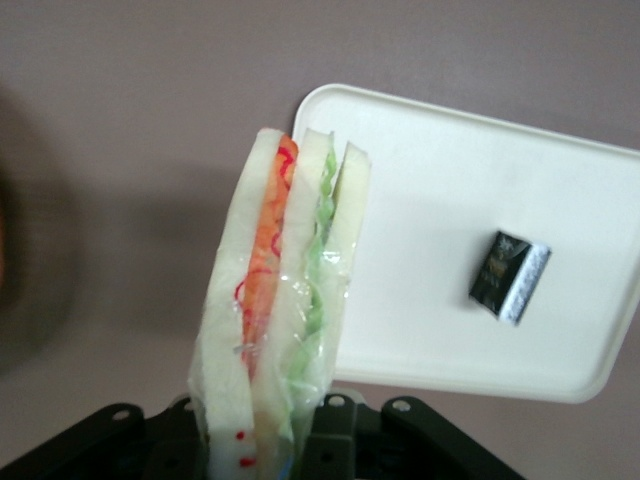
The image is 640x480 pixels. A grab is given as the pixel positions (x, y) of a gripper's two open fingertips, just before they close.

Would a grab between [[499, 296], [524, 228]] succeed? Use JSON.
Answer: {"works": false, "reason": "finger_hits_object"}

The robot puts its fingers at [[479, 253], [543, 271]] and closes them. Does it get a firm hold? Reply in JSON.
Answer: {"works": true}

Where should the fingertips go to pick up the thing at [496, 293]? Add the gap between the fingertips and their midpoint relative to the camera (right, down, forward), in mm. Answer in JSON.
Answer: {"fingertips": [[488, 318], [510, 226]], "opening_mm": 89, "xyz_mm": [161, 26, 354]}

